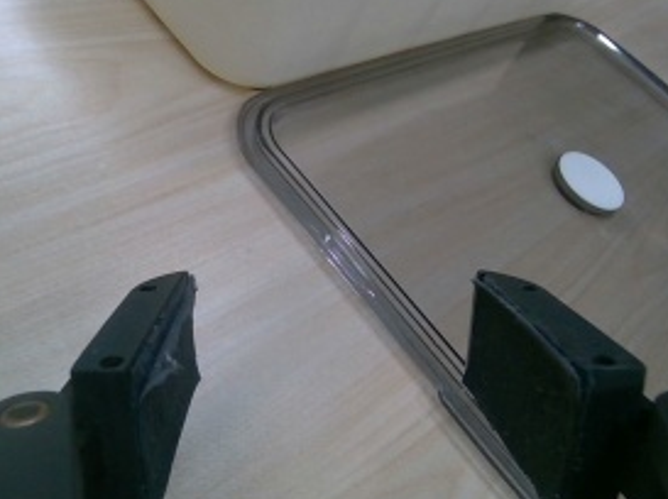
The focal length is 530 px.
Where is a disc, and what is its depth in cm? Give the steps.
Position in the image: (588, 179)
Edge pixels: (553, 166), (623, 201)
Size in the image = sqrt((623 - 553)^2 + (201 - 166)^2) = 78 px
Real size: about 3.7 cm
Distance from the camera = focal length * real size / size in the image = 530 * 3.7 / 78 = 25.1 cm
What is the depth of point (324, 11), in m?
0.193
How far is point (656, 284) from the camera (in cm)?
23.1
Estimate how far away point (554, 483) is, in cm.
7.6
